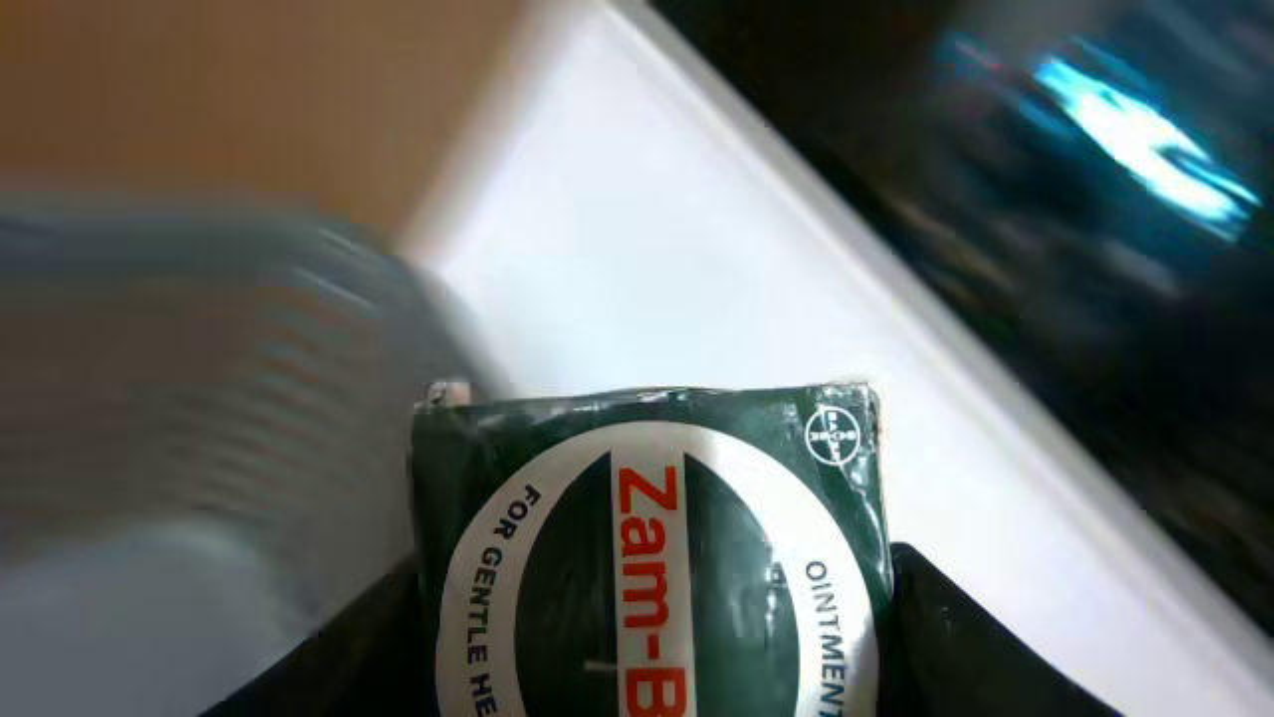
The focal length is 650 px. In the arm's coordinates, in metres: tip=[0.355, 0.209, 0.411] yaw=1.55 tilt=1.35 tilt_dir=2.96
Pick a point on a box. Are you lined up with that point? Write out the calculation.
Box: pixel (647, 528)
Where the gripper would land if lowered vertically: (636, 588)
Error right in the image ~ -0.015 m
Error up in the image ~ -0.008 m (as if seen from straight overhead; perspective puts the point's pixel above the landing spot)
Image right, in the arm's axes = (cos(yaw), sin(yaw)) = (cos(1.55), sin(1.55)) = (0.021, 1.000)
Image up, in the arm's axes = (-sin(yaw), cos(yaw)) = (-1.000, 0.021)
Move = error right * image right + error up * image up = -0.015 * (0.021, 1.000) + (-0.008) * (-1.000, 0.021) = (0.008, -0.015) m
New position = tip + move = (0.355, 0.209) + (0.008, -0.015) = (0.363, 0.194) m
Length of the move = sqrt(0.008**2 + (-0.015)**2) = 0.017 m
Lined up (within 0.02 m)? 0.017 < 0.02, so yes
